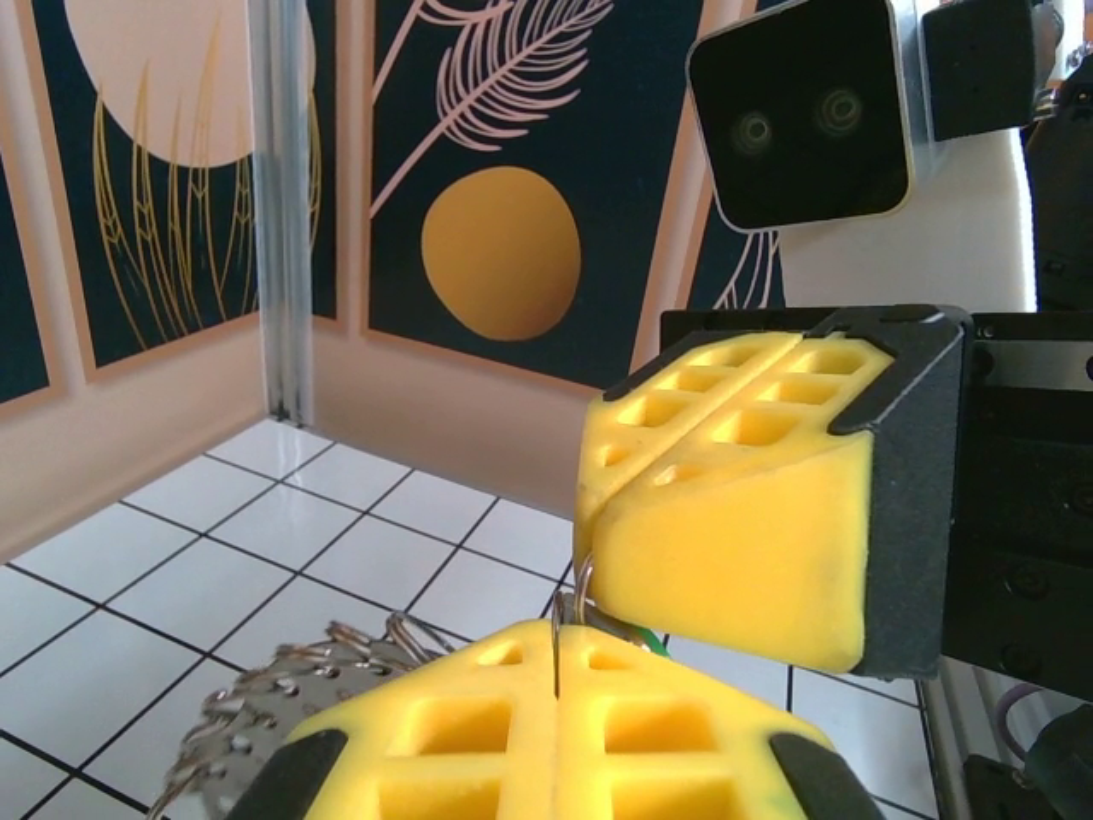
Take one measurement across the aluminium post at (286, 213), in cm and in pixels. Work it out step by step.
Real size ≈ 5.7 cm
Opposite edges: (255, 213), (309, 213)
Size in pixels = 309 - 255 = 54 px
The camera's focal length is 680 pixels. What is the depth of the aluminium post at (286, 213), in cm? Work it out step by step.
Distance from the camera = focal length * real size / size in pixels = 680 * 5.7 / 54 = 71.8 cm
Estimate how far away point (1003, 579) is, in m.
0.12
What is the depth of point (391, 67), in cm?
65.7
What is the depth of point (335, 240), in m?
0.76
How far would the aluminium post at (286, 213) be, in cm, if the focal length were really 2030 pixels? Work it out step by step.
Distance from the camera = focal length * real size / size in pixels = 2030 * 5.7 / 54 = 214.3 cm
